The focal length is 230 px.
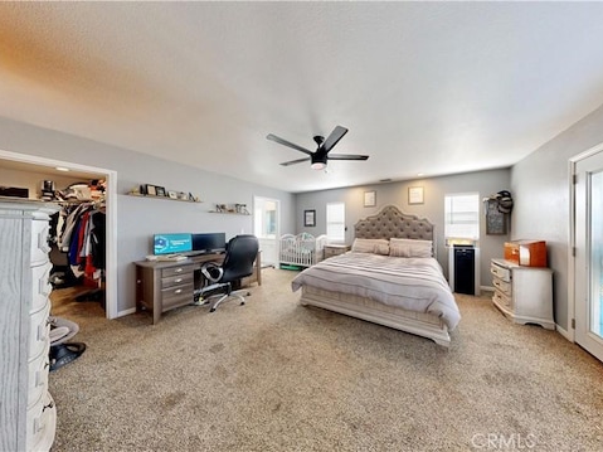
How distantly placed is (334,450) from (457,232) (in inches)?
166

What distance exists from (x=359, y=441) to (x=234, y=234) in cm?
426

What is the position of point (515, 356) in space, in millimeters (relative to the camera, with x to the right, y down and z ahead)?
(2070, 1249, 1814)

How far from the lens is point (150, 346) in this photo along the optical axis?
2.65 metres

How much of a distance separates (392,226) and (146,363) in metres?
4.38

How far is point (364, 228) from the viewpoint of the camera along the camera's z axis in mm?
5086

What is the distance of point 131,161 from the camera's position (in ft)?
12.0

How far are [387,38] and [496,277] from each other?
11.5 ft

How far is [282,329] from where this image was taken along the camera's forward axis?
2.78m

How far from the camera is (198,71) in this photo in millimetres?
1729

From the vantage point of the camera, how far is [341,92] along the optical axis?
1.77 meters

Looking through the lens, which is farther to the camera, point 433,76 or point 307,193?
point 307,193

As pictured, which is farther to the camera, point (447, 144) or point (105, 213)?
point (105, 213)

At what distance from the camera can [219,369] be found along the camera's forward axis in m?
2.13

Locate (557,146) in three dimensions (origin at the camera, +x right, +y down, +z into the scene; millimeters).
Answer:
(3034, -934, 2147)

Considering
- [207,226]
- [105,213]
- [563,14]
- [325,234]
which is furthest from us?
[325,234]

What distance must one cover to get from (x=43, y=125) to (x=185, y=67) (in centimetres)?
228

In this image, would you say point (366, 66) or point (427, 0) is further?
point (366, 66)

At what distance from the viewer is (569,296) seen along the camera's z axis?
195 centimetres

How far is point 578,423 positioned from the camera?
1.14 m

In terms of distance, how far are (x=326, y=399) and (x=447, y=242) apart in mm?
3846

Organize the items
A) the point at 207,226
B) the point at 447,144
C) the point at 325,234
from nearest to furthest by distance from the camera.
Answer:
1. the point at 447,144
2. the point at 207,226
3. the point at 325,234

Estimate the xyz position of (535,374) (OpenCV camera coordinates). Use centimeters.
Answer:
(200, 125, 157)
